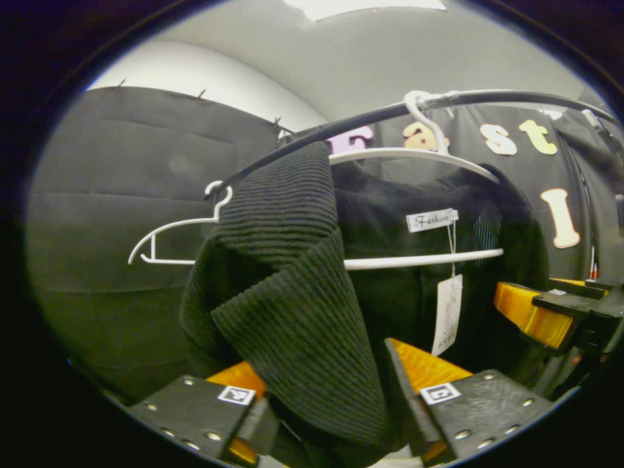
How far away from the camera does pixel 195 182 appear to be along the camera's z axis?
37.45 inches

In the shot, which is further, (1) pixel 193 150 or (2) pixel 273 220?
(1) pixel 193 150

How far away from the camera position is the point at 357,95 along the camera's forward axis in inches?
74.32

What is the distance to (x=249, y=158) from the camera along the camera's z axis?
48.98 inches

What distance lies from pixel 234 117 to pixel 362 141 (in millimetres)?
888

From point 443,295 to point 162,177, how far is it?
1.15 m

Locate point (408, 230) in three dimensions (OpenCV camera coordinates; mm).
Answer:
(82, -4, 167)

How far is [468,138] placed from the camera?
70.7 centimetres

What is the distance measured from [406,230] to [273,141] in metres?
1.52

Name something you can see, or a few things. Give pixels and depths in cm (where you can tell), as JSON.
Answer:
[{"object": "black rail", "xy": [509, 97]}, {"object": "black ribbed sweater", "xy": [298, 293], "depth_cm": 8.3}, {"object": "white hanger", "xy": [417, 154]}]

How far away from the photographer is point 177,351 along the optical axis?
700 mm

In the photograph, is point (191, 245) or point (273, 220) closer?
point (273, 220)

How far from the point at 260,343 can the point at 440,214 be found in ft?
0.60

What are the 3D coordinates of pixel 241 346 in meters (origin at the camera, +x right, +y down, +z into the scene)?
(-0.033, 0.056, 0.077)

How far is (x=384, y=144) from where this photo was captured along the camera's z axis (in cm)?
100.8

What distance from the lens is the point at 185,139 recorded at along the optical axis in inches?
35.86

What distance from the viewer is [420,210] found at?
0.17 m

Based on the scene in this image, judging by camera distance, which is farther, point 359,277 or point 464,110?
point 464,110
